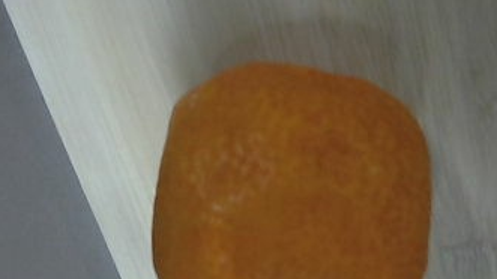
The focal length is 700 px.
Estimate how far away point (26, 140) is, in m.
0.246
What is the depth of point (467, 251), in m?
0.227
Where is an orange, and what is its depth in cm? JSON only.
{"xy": [292, 209], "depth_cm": 15.0}
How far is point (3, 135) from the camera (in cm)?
24.6
